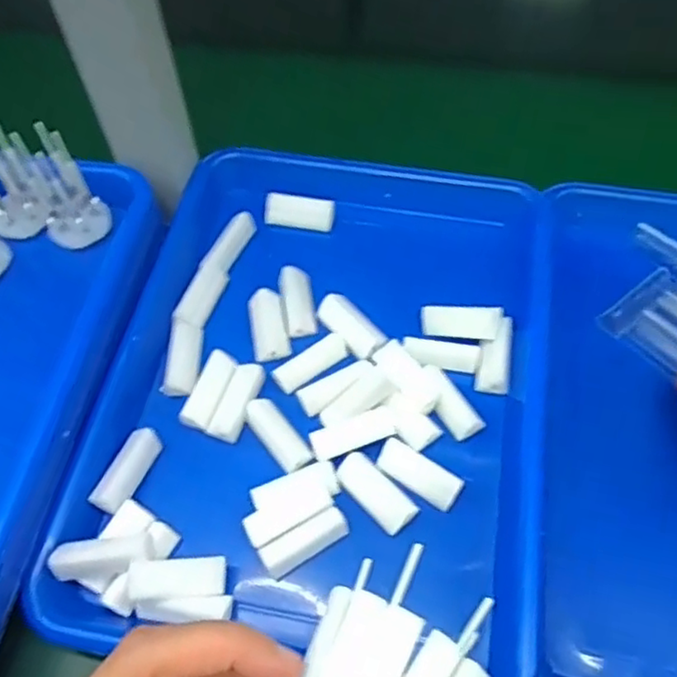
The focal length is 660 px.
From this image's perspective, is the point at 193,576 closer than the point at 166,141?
Yes

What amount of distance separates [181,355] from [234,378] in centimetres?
3.7

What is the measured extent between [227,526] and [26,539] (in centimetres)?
9.9

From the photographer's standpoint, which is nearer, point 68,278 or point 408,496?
point 408,496

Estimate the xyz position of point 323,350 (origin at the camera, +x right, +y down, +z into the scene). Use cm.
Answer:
(-0.9, 0.7, 40.5)

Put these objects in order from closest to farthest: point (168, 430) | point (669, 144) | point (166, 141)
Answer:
1. point (168, 430)
2. point (166, 141)
3. point (669, 144)

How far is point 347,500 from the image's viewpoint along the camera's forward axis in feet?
1.168

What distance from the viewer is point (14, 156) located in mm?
402

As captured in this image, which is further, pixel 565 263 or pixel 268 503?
pixel 565 263

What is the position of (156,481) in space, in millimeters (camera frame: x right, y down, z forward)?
(-103, 81, 372)

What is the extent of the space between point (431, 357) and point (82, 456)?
8.14 inches

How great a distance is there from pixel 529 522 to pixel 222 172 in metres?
0.307

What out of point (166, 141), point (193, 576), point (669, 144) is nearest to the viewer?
point (193, 576)

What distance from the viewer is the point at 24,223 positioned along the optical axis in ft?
1.413

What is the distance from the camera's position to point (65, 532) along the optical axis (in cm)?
33.8

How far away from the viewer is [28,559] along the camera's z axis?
323 millimetres

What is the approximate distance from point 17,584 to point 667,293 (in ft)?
1.316

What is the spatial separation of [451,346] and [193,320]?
162 millimetres

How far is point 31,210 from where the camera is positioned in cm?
42.5

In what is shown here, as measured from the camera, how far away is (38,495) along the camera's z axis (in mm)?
330

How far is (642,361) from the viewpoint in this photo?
1.335 feet

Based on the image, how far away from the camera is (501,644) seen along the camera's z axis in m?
0.312

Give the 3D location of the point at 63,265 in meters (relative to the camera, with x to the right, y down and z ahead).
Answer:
(-0.183, -0.049, 0.437)
